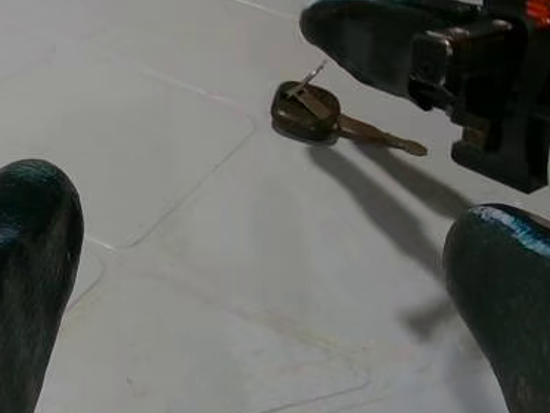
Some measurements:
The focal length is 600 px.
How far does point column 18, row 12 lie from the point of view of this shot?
Its depth is about 32.8 centimeters.

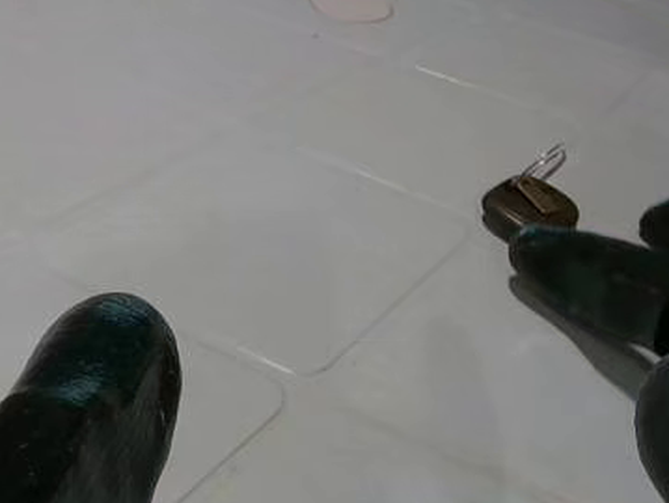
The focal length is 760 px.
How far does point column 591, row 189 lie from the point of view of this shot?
Its depth is about 33.4 centimeters.

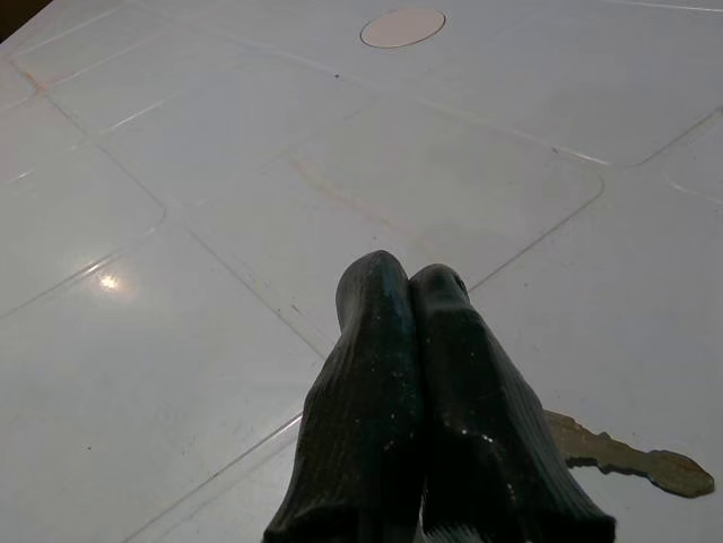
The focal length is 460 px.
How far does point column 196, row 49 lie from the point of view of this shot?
Its depth is about 29.8 centimeters.

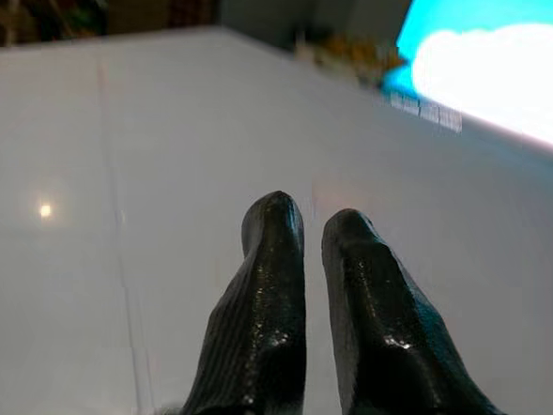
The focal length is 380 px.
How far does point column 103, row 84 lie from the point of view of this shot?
Its depth is about 39.3 centimeters.

